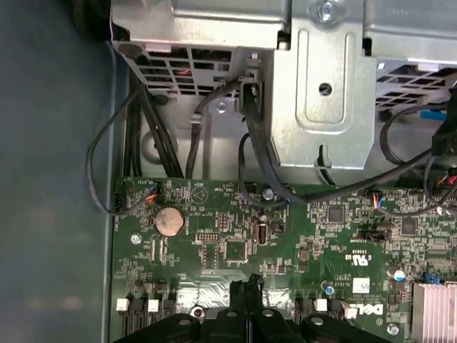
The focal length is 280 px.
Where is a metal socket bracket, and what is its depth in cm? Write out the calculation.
Location: (321, 81)
Edges: (265, 82), (374, 85)
Apparent span = sqrt((374 - 265)**2 + (85 - 82)**2) = 109 px
Physical span ~ 5.0 cm
Distance from the camera = focal length * physical span / apparent span = 280 * 5.0 / 109 = 12.8 cm
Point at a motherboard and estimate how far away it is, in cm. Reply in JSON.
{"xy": [337, 259], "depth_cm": 21.3}
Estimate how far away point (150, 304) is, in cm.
18.7
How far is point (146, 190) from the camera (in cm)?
20.5
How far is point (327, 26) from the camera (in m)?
0.13
